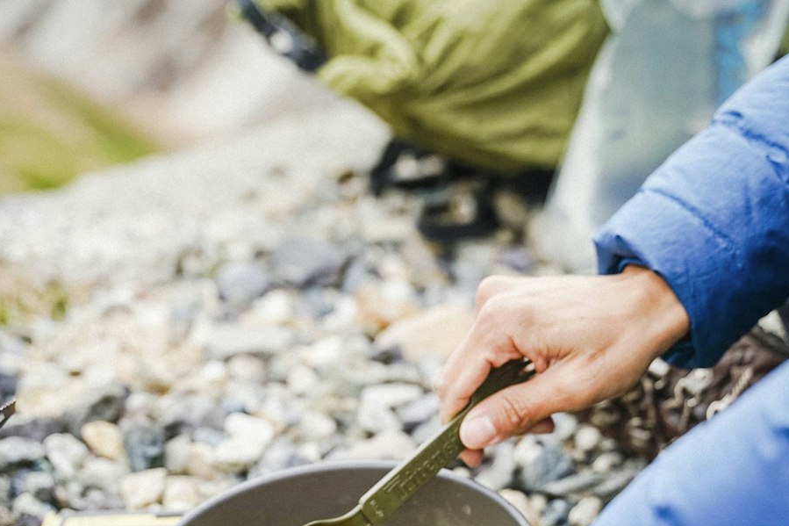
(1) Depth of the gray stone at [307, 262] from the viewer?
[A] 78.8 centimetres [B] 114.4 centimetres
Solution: B
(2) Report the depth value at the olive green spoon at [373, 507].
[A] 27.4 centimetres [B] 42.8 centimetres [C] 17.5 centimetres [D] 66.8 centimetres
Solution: D
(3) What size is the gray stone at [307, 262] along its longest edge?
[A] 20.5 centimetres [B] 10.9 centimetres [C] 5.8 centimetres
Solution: C
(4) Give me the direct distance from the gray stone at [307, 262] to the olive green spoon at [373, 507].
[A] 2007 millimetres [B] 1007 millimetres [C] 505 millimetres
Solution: C
